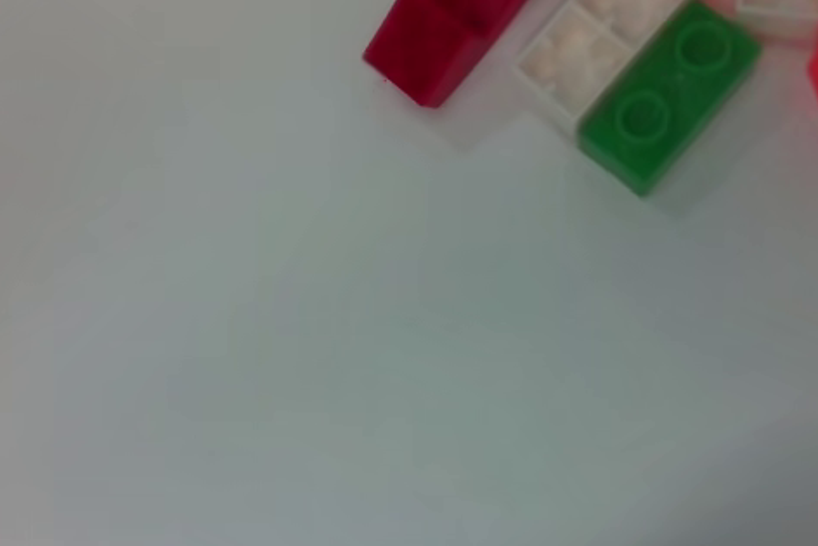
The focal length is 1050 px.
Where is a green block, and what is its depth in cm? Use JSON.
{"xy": [669, 94], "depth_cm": 18.7}
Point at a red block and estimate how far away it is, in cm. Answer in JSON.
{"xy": [439, 30], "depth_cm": 19.3}
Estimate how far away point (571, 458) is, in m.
0.193
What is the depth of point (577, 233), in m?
0.197
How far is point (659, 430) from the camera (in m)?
0.191
